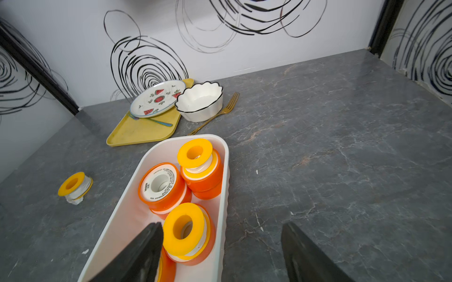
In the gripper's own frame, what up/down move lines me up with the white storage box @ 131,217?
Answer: down: 0.123 m
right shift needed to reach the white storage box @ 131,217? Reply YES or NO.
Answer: NO
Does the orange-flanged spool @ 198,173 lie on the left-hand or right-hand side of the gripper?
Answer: left
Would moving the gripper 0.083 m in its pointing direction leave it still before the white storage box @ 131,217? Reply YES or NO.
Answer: YES
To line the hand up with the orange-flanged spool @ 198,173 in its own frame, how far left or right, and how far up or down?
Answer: left: 0.037 m, down: 0.062 m
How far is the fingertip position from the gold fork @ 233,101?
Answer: 0.389 m
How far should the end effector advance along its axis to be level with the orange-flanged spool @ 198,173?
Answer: 0.131 m
